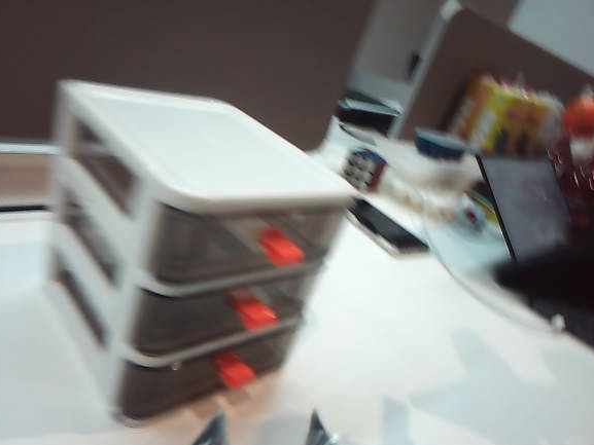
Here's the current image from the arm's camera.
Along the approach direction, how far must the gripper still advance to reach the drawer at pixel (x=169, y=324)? 6 inches.
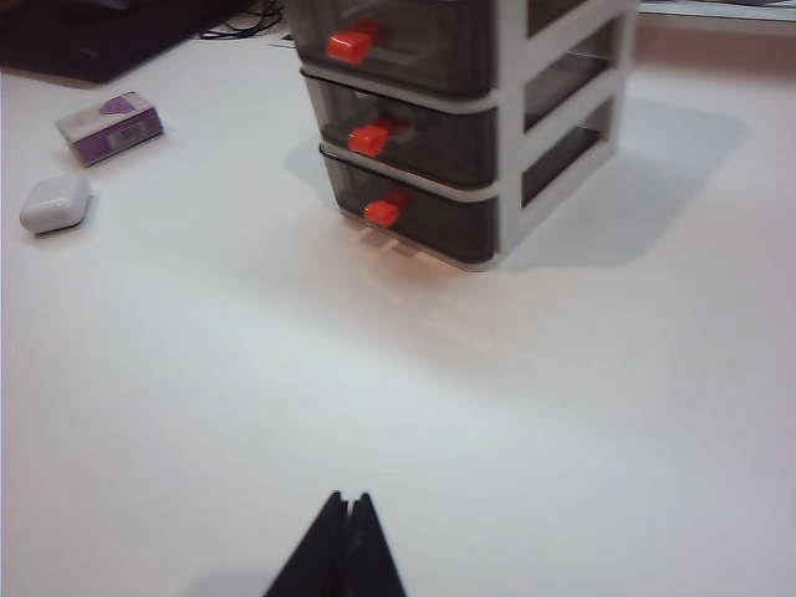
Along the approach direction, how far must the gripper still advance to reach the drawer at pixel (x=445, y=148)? 8 inches.
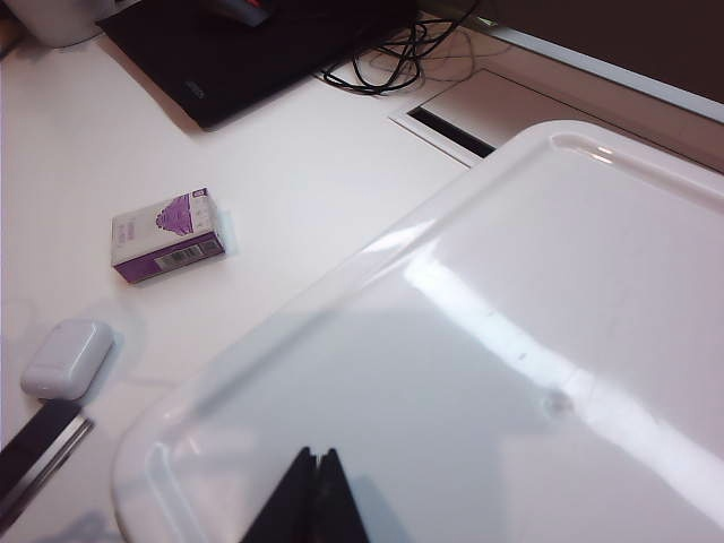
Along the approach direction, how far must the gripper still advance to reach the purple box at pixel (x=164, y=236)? 10 inches.
